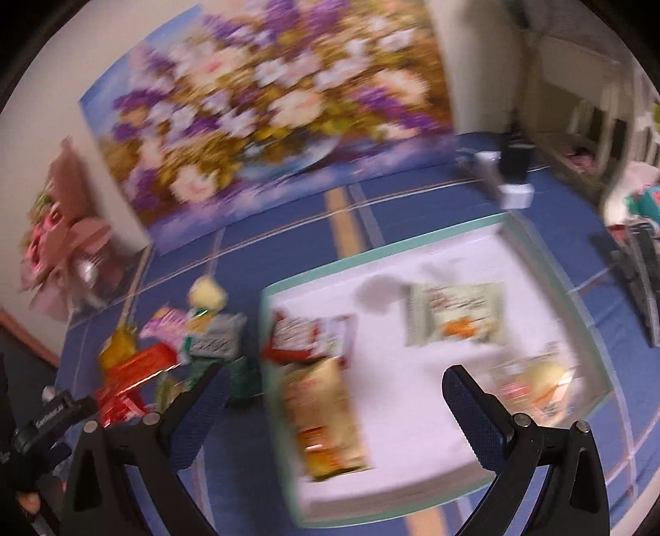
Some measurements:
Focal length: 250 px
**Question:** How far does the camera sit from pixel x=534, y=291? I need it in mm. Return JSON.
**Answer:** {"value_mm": 207}

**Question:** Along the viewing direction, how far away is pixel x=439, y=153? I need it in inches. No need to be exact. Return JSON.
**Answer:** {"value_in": 14}

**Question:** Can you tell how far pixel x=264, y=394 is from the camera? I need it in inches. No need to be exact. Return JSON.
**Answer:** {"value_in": 9}

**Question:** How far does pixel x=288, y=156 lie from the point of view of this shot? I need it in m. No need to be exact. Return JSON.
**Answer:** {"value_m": 0.34}

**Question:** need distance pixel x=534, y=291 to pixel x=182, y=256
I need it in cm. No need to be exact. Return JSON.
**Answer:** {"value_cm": 53}

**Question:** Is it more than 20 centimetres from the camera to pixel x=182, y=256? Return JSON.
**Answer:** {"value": true}

